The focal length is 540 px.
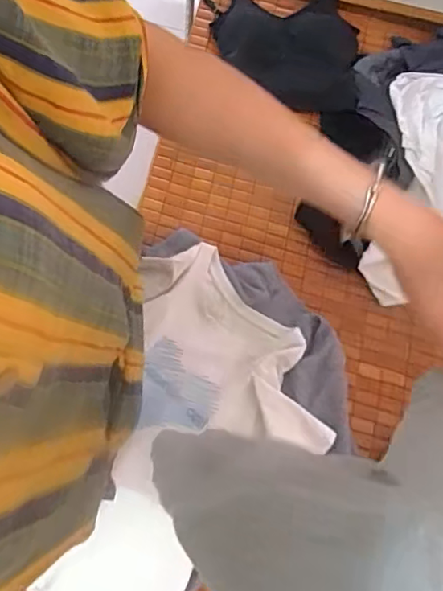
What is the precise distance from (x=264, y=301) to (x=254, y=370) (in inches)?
4.42

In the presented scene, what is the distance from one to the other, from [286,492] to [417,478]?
135 mm

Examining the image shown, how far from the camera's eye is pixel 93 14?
296 mm

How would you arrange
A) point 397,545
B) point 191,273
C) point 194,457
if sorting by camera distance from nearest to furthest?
point 397,545 < point 194,457 < point 191,273

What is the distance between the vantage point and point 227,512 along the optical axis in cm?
56.9

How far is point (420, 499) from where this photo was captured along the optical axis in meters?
0.379

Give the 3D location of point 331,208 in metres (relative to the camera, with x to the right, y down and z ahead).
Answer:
(0.077, -0.066, 0.394)

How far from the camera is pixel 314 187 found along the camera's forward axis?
0.388 meters

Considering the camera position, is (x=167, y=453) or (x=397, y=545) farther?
(x=167, y=453)

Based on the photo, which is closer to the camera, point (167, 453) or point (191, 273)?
point (167, 453)

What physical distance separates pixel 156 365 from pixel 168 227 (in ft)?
0.772

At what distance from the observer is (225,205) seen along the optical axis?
99.8cm

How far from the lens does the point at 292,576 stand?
44.7cm

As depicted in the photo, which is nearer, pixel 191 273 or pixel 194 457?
pixel 194 457

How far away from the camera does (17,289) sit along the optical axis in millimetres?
232

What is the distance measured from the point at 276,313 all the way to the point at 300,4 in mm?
634

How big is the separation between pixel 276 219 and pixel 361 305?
20.3 centimetres

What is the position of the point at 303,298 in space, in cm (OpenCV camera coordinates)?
(13.7, -1.1, 100.5)

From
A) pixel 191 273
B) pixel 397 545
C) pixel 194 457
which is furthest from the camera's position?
pixel 191 273

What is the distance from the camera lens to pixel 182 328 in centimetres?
96.2

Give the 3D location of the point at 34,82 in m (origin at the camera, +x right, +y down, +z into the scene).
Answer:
(-0.098, -0.111, 0.253)

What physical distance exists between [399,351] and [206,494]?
517 mm

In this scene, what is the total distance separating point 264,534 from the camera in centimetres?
49.6
